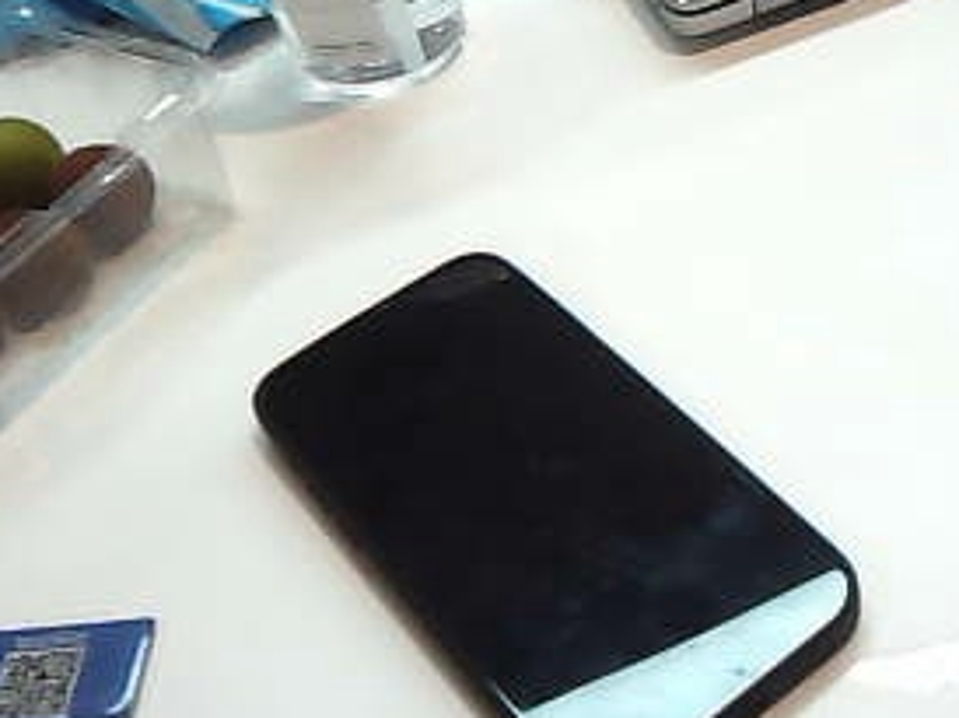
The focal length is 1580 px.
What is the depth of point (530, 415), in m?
0.404
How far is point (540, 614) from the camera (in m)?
0.359
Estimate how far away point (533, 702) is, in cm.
34.3
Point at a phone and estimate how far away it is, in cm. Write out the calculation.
Location: (603, 576)
Opposite edges: (420, 622), (678, 406)
Size in the image = √((678 − 420)² + (622 − 406)²) = 336 px
Physical size ≈ 8.1 cm
Depth = focal length × physical size / size in the image = 1580 × 8.1 / 336 = 38.1 cm
